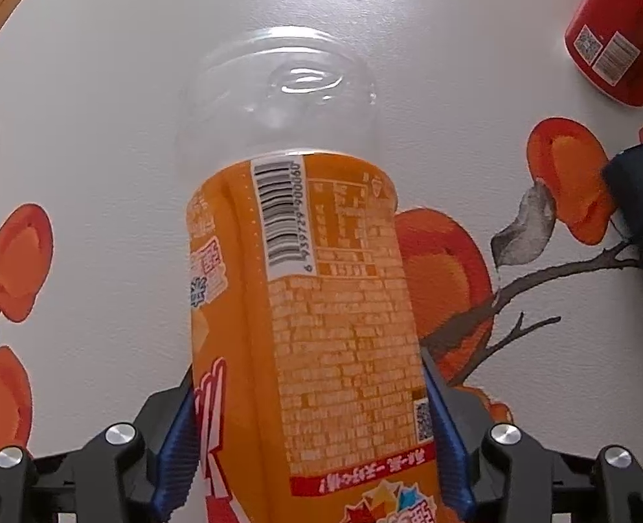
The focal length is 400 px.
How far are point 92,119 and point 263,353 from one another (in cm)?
14.6

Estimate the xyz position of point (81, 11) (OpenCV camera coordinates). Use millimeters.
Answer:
(-154, -163, 186)

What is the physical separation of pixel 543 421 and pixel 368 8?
19.5cm

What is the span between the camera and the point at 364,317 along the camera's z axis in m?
0.09

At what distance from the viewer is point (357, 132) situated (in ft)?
0.47

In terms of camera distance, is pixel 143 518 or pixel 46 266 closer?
pixel 143 518

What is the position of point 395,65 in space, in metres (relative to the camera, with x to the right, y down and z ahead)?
(0.032, -0.085, 0.156)

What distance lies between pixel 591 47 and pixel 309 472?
209 millimetres

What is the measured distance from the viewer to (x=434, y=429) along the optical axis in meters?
0.09

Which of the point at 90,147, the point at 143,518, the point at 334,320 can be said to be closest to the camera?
the point at 143,518

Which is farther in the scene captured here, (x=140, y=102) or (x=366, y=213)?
(x=140, y=102)

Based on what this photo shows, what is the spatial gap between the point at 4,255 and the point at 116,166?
0.07 metres

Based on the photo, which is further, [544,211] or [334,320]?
[544,211]

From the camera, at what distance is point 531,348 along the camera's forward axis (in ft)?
0.40

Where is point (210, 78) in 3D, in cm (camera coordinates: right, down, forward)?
(-4.5, -7.6, 14.8)

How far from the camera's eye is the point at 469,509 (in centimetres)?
6.1

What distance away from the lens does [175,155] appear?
0.477 ft

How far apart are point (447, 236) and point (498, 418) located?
64 millimetres

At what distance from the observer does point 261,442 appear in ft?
0.25

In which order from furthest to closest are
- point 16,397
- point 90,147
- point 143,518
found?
point 90,147, point 16,397, point 143,518

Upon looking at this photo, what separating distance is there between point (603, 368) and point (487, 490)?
0.297 feet

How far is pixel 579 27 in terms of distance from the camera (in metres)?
0.14

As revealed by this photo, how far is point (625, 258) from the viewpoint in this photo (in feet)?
0.42
